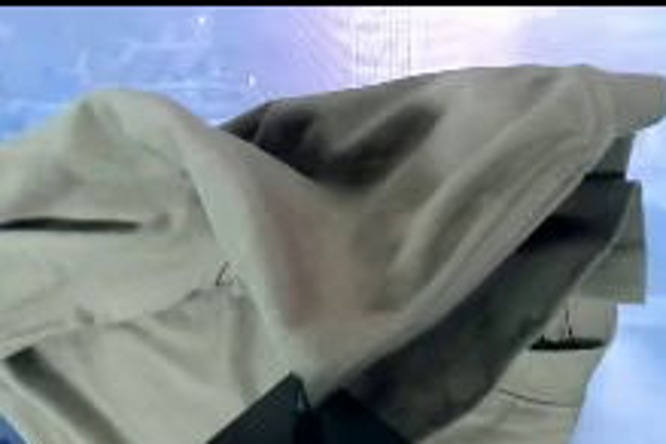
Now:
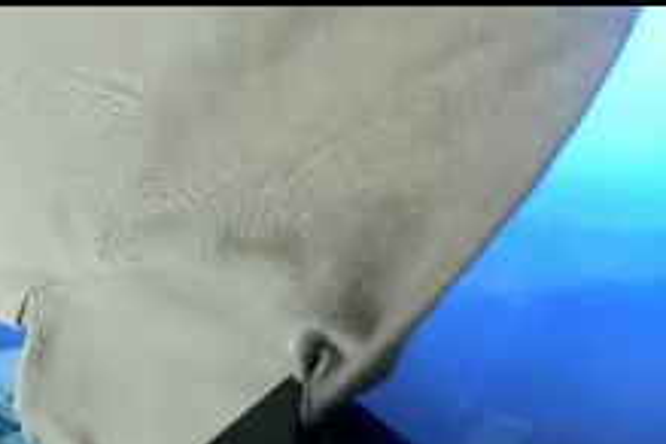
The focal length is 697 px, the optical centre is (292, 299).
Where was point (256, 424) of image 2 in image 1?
on the gripper
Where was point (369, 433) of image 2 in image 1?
on the gripper
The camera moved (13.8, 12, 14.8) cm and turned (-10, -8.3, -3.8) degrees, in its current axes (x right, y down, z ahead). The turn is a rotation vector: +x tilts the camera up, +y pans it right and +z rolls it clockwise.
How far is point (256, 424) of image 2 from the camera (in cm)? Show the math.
In image 1: it moves with the camera, so can't triangulate
Estimated depth ≈ 13.2 cm
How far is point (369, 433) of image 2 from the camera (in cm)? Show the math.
In image 1: it moves with the camera, so can't triangulate
Estimated depth ≈ 12.9 cm
